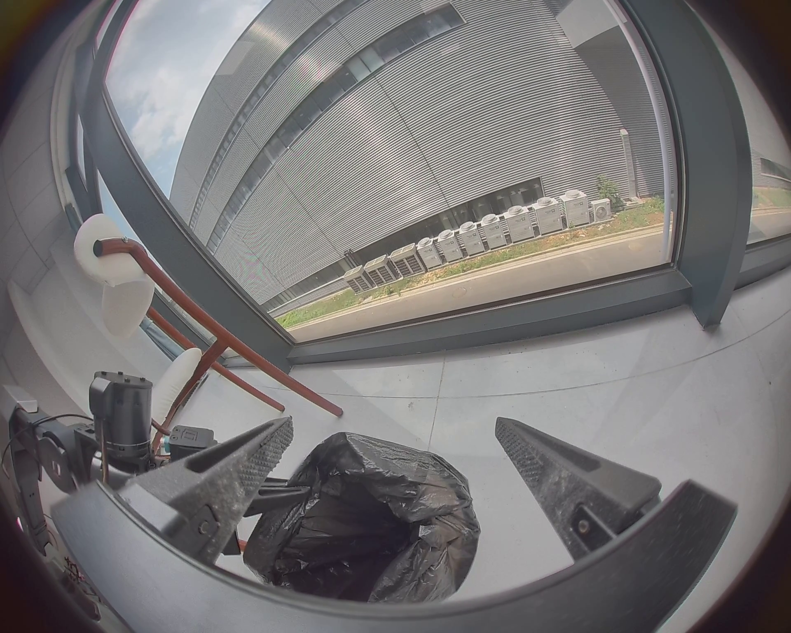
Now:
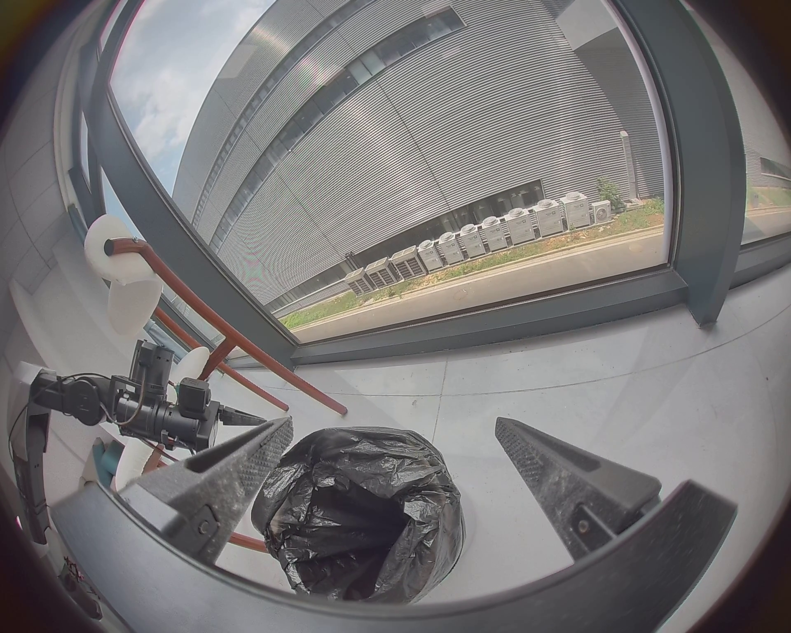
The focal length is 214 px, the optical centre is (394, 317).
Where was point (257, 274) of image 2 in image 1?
[254, 273]
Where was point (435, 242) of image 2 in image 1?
[434, 240]
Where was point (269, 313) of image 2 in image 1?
[265, 313]
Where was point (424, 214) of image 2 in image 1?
[422, 212]
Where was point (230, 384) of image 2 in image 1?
[225, 384]
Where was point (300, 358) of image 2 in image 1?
[297, 358]
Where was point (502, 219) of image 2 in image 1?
[501, 217]
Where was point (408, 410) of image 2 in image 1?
[405, 411]
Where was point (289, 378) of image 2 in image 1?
[283, 380]
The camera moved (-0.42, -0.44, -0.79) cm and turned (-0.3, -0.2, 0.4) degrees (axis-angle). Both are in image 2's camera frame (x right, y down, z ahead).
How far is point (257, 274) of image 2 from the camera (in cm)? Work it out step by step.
In image 1: (254, 273)
Lens distortion: too large to triangulate
Depth by eye ≈ 73.9 cm
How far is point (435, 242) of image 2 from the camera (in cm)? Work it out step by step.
In image 1: (434, 240)
Lens distortion: small
Corrected for the turn = (434, 240) rotated by (0.3, 0.2, -0.4) degrees = (434, 238)
Parallax in y = 238 − 242 = -4 px, too small to triangulate
Depth by eye ≈ 46.8 cm
